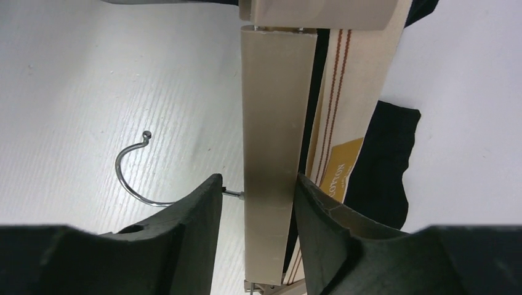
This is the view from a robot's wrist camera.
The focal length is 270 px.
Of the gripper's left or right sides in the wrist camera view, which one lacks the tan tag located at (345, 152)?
Left
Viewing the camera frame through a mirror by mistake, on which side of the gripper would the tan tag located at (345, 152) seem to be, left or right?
Left
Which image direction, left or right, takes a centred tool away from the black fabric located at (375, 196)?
Left
